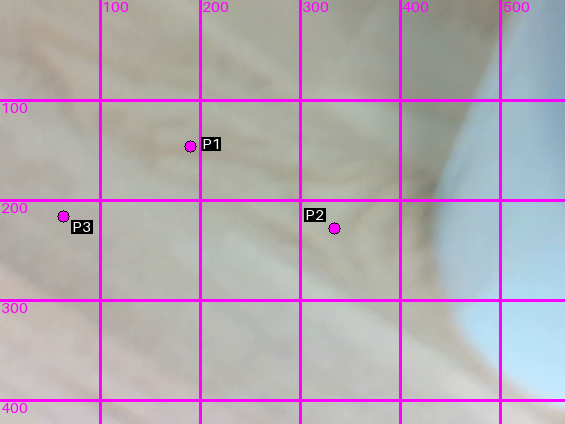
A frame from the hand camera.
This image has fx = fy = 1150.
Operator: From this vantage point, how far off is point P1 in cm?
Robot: 38.3
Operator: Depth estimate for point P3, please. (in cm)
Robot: 38.2
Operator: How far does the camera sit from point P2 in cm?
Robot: 37.9
